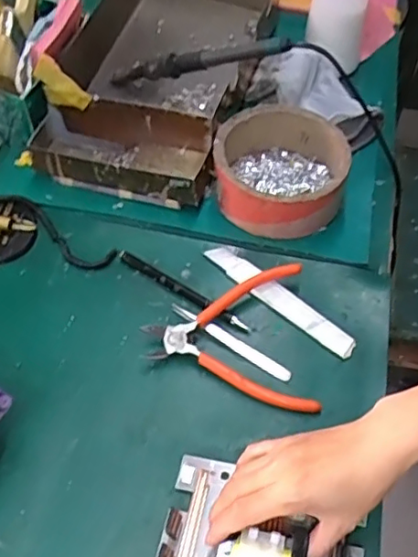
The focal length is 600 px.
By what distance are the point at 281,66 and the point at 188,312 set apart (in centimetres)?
29.0

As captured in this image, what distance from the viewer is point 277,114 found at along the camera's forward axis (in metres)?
0.59

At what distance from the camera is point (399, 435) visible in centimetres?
34.9

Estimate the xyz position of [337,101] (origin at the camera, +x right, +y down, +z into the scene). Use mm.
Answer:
(140, -189, 658)

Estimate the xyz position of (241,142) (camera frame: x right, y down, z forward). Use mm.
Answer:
(34, -138, 629)

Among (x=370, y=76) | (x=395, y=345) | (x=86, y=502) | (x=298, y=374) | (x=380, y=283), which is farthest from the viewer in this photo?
(x=395, y=345)

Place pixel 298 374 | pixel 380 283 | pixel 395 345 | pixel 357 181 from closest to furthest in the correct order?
pixel 298 374 < pixel 380 283 < pixel 357 181 < pixel 395 345

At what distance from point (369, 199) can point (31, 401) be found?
364 mm

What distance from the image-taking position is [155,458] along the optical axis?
1.451ft

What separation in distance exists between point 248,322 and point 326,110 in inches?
11.16

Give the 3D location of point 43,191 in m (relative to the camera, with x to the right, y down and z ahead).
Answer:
(-0.154, -0.080, 0.590)

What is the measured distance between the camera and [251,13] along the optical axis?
74.6cm

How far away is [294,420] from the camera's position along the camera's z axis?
45.8 cm

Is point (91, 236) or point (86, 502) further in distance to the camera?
point (91, 236)

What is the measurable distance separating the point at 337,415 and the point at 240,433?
0.257 ft

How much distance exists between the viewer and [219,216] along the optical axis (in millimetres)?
577

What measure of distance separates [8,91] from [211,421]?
0.34 meters

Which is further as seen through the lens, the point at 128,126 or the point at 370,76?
the point at 370,76

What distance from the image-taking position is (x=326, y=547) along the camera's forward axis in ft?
1.18

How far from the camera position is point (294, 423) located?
0.46m

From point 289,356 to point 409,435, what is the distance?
15.4 cm

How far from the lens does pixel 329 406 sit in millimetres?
460

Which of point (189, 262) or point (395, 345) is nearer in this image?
point (189, 262)
